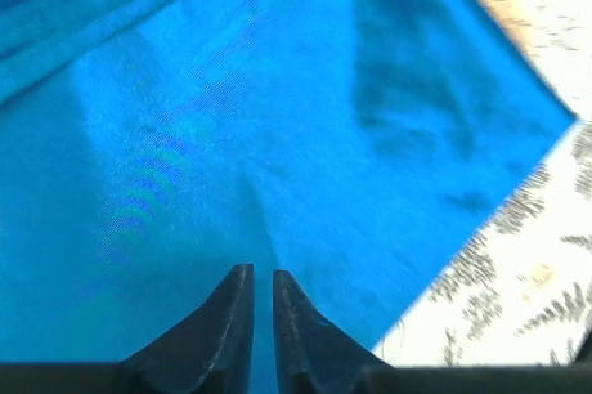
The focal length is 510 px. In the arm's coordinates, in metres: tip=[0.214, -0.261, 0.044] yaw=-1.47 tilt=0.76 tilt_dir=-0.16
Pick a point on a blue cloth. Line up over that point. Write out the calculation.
Blue cloth: pixel (129, 101)
Where the gripper would land: (246, 261)
Error right in the picture ≈ -0.037 m
Error up in the picture ≈ 0.053 m
Picture right, in the arm's axes = (cos(yaw), sin(yaw)) = (cos(-1.47), sin(-1.47)) = (0.101, -0.995)
Picture up, in the arm's axes = (-sin(yaw), cos(yaw)) = (0.995, 0.101)
Move = error right * picture right + error up * picture up = -0.037 * (0.101, -0.995) + 0.053 * (0.995, 0.101) = (0.049, 0.042) m
Goal = tip + move = (0.214, -0.261) + (0.049, 0.042) = (0.263, -0.219) m
Length of the move = sqrt(0.049^2 + 0.042^2) = 0.065 m
Lined up before the move (within 0.02 m)? 0.065 >= 0.02, so no
